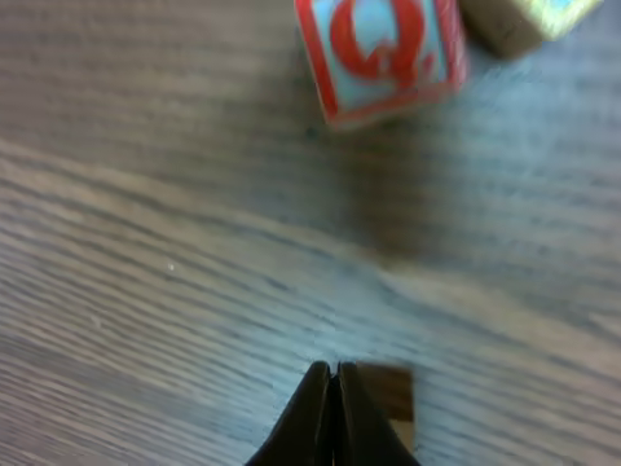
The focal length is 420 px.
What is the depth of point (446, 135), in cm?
11.2
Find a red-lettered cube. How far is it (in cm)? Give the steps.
Position in the image: (382, 52)
Edges: (311, 67), (462, 32)
Size in the image = √((462 - 311)² + (67 - 32)²) = 155 px
True size ≈ 2.9 cm
Depth = focal length × true size / size in the image = 420 × 2.9 / 155 = 7.9 cm
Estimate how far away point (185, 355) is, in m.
0.14
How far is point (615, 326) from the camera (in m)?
0.12
